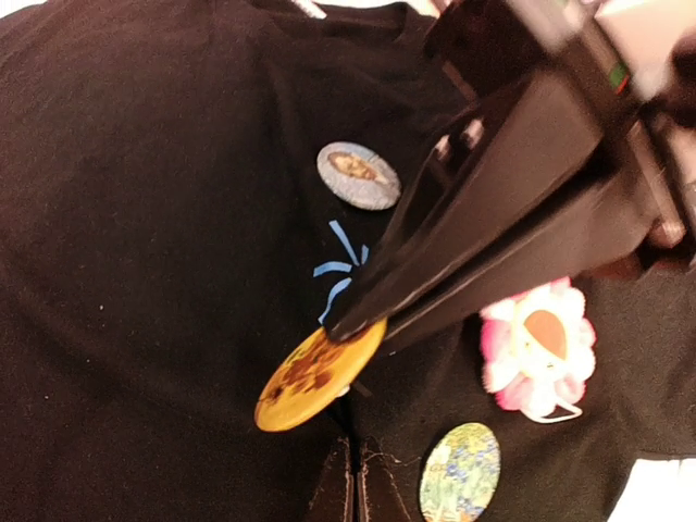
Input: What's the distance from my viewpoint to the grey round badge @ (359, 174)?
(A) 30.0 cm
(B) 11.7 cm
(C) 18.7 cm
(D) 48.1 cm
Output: C
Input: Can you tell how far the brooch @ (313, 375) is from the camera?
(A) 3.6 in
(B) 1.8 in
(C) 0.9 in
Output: A
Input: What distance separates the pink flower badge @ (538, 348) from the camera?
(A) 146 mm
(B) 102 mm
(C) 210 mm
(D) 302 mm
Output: A
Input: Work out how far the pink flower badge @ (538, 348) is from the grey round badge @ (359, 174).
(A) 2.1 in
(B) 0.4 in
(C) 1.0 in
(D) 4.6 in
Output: D
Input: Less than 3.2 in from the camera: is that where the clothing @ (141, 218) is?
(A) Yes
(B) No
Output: B
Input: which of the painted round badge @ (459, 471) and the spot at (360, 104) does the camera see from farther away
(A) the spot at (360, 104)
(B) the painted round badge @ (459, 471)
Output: A
